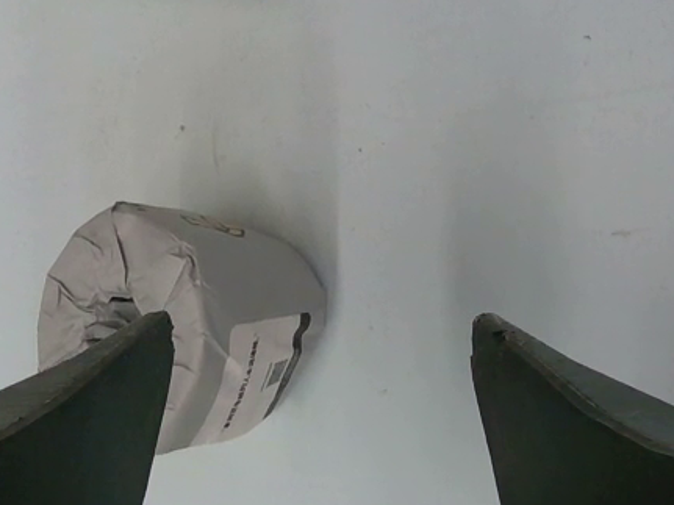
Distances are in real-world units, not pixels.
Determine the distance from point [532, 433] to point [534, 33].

In the real scene, point [532, 433] and point [534, 33] are separated by 25.2 cm, point to point.

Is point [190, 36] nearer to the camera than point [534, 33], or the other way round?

Depth-wise, of point [534, 33] and point [190, 36], the nearer is point [534, 33].

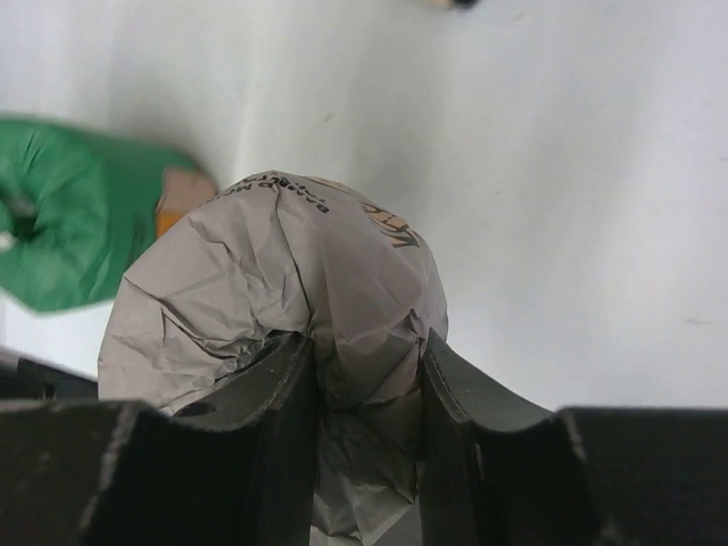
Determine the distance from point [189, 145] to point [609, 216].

In the real scene, point [189, 145] and point [609, 216] are separated by 29.5 cm, point to point.

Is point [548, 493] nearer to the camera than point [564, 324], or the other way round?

Depth-wise, of point [564, 324] and point [548, 493], the nearer is point [548, 493].

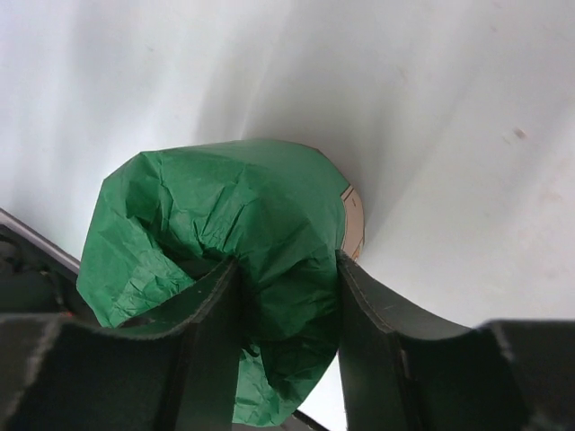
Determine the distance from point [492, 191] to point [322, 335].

In the real scene, point [492, 191] and point [322, 335] are separated by 14.0 cm, point to point.

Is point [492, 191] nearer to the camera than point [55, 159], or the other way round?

Depth-wise, of point [55, 159] and point [492, 191], the nearer is point [492, 191].

